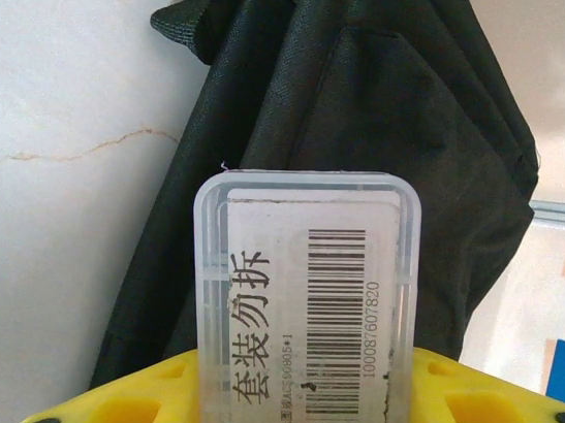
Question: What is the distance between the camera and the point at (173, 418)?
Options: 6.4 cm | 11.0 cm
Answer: 6.4 cm

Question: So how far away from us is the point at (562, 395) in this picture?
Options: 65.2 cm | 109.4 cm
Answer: 65.2 cm

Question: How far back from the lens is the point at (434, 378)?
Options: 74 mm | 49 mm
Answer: 74 mm

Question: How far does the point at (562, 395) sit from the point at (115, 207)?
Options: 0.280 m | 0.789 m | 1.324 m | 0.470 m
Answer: 0.789 m

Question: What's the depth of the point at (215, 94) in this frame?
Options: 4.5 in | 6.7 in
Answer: 6.7 in

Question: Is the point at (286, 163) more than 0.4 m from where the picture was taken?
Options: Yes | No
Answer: No

